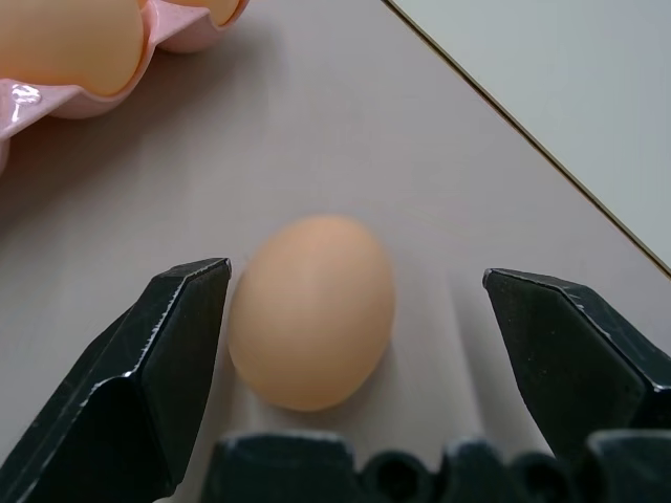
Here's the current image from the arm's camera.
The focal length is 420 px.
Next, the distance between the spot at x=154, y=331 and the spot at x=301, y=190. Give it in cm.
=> 7.7 centimetres
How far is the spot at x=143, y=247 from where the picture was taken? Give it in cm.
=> 10.9 centimetres
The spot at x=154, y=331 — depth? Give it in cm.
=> 6.2 centimetres
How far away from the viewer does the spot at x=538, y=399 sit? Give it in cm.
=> 7.9 centimetres
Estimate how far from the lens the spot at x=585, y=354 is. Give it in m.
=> 0.066 metres
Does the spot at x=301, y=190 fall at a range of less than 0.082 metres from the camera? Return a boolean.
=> False
